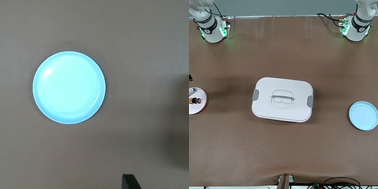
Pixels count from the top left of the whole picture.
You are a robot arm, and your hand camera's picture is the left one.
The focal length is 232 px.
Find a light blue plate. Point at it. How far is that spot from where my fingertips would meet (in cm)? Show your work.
Where the fingertips would meet: pixel (53, 187), depth ≈ 16.4 cm
Light blue plate: pixel (70, 87), depth ≈ 60.4 cm
Forward = object depth - fingertip depth = 60.4 - 16.4 = 44.0 cm
Right of the fingertips ≈ 1.5 cm
Down from the fingertips ≈ -9.3 cm
Distance = √(forward² + right² + down²) = √(44.0² + 1.5² + (-9.3)²) = 45.0 cm
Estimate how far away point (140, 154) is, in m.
0.622
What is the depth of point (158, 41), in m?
0.598
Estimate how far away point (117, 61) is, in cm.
60.3
